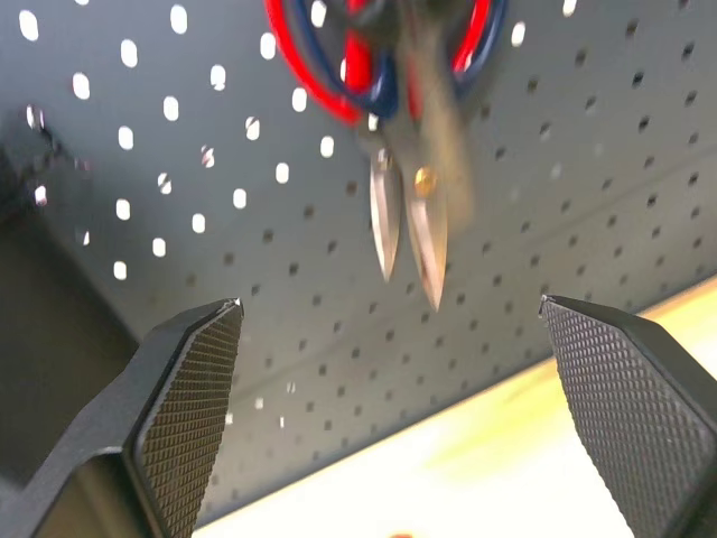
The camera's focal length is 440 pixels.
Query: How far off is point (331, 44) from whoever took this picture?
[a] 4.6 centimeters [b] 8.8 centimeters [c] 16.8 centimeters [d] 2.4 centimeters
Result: c
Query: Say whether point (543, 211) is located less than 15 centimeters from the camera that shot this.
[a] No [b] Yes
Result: a
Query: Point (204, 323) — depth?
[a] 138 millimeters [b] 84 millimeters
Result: b
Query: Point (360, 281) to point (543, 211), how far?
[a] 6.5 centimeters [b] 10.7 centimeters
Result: b
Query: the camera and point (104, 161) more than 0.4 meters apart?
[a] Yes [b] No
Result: b
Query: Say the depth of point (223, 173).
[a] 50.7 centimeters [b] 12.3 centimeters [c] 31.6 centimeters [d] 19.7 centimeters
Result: d
